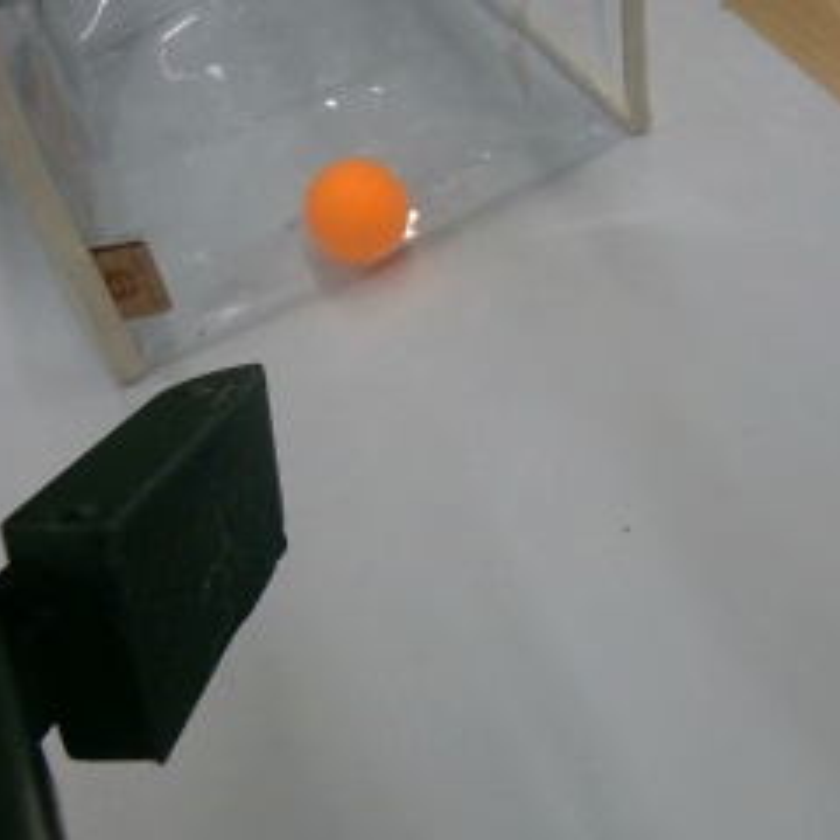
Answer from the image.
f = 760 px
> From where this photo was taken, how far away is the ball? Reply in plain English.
It's about 287 mm away.
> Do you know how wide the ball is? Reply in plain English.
About 39 mm, judging by the image.
